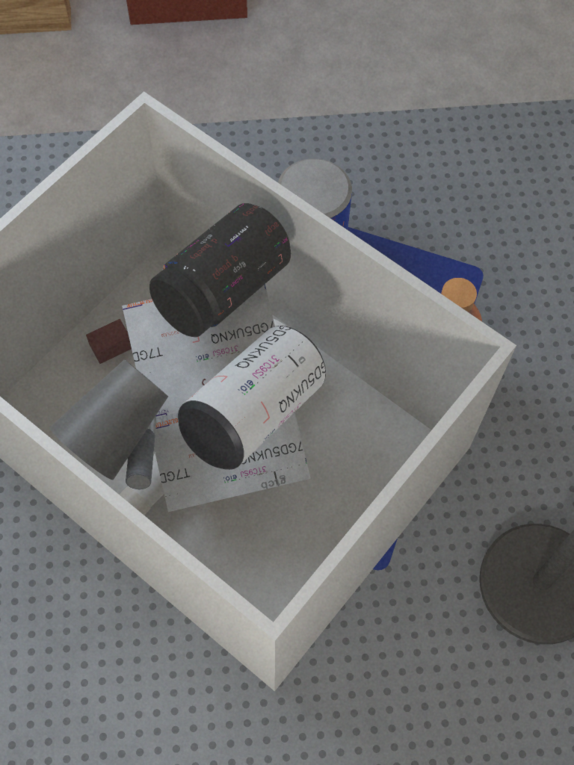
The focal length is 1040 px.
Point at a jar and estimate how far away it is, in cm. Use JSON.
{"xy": [220, 270], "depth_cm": 84.4}
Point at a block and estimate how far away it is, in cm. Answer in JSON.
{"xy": [109, 341], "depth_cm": 103.9}
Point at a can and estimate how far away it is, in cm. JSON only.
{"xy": [251, 397], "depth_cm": 81.2}
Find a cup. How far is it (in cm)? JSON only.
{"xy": [110, 419], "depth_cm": 83.1}
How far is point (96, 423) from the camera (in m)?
0.83
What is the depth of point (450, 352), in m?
0.89
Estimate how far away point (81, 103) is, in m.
2.31
